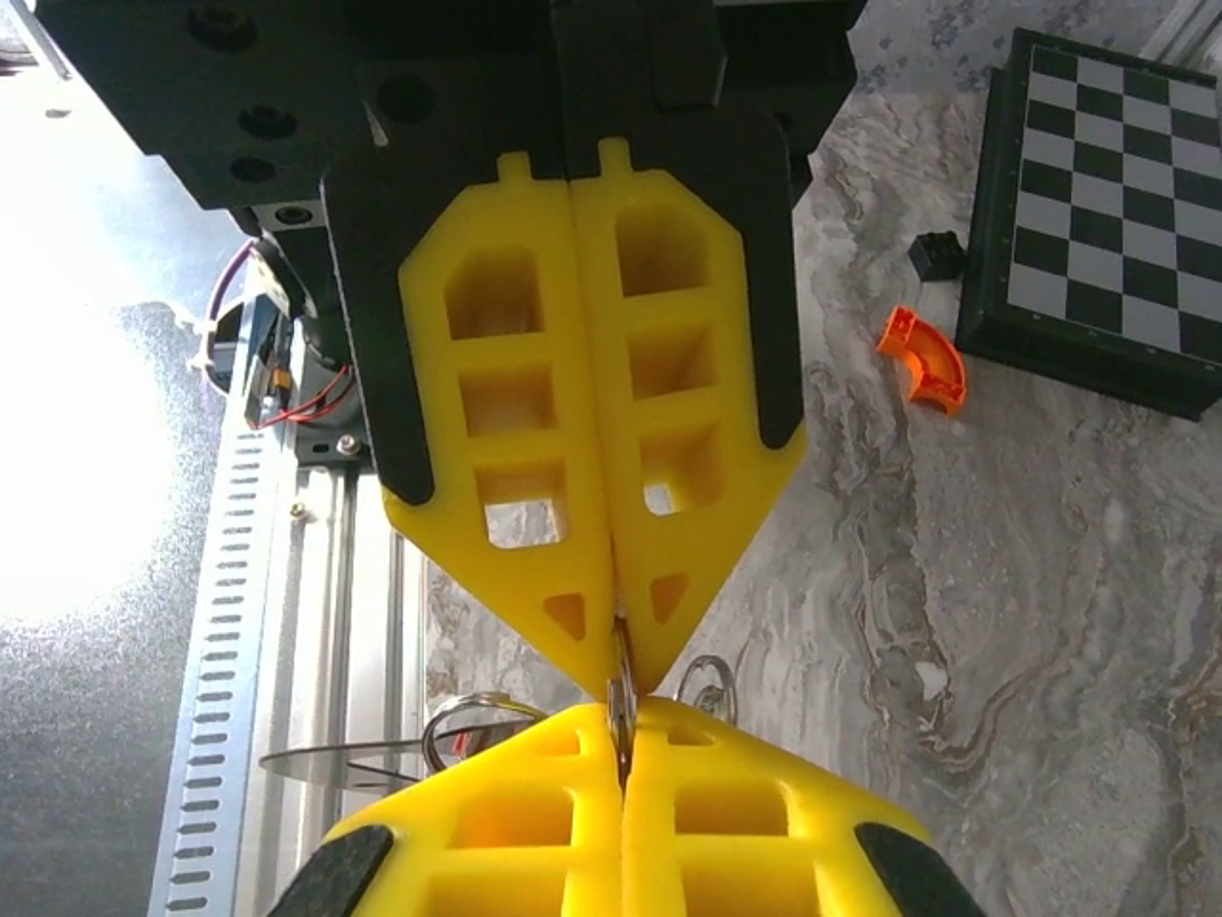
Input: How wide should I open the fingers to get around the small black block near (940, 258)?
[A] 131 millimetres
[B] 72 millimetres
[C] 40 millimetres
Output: [C]
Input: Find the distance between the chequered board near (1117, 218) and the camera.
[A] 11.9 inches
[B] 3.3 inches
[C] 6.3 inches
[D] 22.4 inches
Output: [D]
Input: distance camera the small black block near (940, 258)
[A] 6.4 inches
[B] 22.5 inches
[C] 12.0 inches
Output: [B]
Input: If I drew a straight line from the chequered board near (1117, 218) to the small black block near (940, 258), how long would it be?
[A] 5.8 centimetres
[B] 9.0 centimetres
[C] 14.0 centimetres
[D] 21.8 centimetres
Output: [C]
